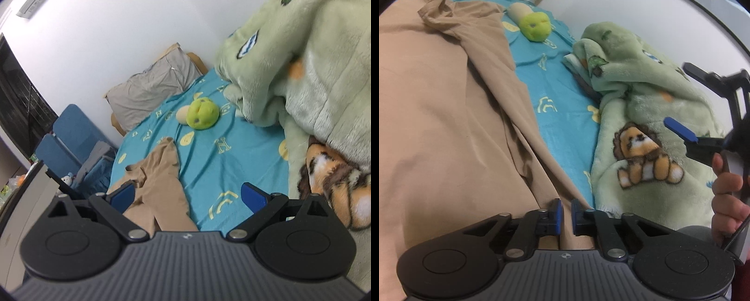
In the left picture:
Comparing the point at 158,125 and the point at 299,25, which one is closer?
the point at 299,25

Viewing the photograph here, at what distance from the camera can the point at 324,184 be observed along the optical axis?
0.148 meters

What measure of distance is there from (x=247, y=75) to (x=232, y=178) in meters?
0.235

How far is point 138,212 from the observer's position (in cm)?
43.4

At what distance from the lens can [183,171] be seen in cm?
49.6

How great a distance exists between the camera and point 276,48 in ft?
0.588

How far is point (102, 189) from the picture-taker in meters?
1.155

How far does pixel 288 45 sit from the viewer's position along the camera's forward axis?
165mm

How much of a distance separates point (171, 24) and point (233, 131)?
1.078 metres

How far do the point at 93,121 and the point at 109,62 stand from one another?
52.4cm

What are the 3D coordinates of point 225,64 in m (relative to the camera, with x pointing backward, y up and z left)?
(-0.347, 0.170, -0.080)

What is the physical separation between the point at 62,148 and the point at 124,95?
2.879ft

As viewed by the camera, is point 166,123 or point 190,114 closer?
point 190,114

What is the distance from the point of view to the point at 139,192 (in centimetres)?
48.2

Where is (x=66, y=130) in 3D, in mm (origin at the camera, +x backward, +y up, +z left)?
(-1256, 108, 1088)

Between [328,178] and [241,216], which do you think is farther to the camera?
[241,216]

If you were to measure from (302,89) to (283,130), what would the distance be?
219mm

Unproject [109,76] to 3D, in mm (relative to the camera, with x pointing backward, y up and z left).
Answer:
(-1193, 516, 622)

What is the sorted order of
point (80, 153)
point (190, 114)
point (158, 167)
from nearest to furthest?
point (158, 167)
point (190, 114)
point (80, 153)

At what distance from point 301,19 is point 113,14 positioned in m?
1.387

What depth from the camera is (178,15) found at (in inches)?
42.10

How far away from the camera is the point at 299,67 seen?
17.8 centimetres

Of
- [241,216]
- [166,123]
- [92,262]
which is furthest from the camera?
[166,123]
